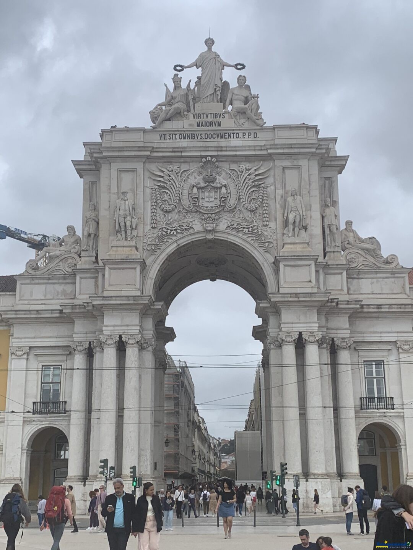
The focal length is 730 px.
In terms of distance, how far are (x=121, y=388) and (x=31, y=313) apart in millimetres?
6921

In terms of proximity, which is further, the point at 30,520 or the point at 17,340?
the point at 17,340

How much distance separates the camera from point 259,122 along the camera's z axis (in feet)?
143

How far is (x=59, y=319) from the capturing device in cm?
4203

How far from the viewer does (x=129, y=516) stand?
1321 centimetres

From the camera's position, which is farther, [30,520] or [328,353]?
[328,353]

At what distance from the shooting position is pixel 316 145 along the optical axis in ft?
140

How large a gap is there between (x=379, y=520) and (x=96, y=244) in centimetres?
3649

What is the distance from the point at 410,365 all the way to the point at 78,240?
20401 mm

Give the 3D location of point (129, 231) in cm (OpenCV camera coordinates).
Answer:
(-432, -247, 4131)

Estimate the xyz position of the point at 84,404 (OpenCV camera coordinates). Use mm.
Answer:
(-6655, 7094, 40062)

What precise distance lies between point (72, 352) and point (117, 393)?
4.13m

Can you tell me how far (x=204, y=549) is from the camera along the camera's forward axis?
1906 cm

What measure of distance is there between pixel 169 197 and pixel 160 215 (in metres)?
1.20

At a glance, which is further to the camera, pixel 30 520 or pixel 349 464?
pixel 349 464

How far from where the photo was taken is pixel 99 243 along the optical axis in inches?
1655

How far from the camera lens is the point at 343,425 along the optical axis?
39.2m

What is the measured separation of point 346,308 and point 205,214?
9.55 meters

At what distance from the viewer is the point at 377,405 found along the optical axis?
132 ft

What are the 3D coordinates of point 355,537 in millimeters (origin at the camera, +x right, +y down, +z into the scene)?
(4611, 8130, 22641)

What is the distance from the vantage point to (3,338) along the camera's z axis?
1678 inches
